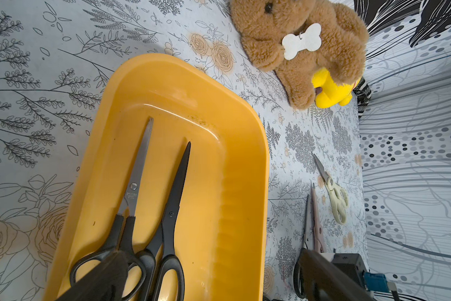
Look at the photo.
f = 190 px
horizontal and vertical gripper correction for the shallow orange-yellow plastic storage box at pixel 156,87 = left: 5 cm, then up: 6 cm
fingertip-to-black scissors at pixel 128,202 lateral offset = left: 7 cm
forward fingertip travel left to the black scissors at pixel 128,202 = 7 cm
the shallow orange-yellow plastic storage box at pixel 156,87 forward separation from the jaw tips along the tool axis = 12 cm
